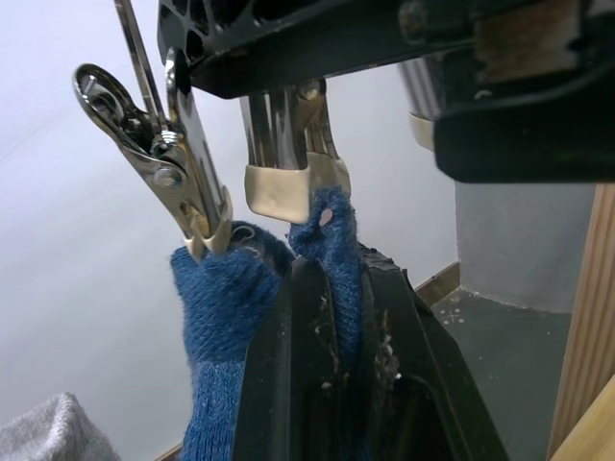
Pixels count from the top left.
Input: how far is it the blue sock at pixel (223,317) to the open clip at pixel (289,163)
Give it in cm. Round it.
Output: 4 centimetres
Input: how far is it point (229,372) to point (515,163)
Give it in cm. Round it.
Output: 7 centimetres
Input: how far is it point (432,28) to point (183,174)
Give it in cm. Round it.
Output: 6 centimetres
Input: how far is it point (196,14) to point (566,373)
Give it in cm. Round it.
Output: 53 centimetres
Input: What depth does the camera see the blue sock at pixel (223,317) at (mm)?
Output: 92 millimetres
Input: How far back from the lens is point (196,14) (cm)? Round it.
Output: 8 centimetres
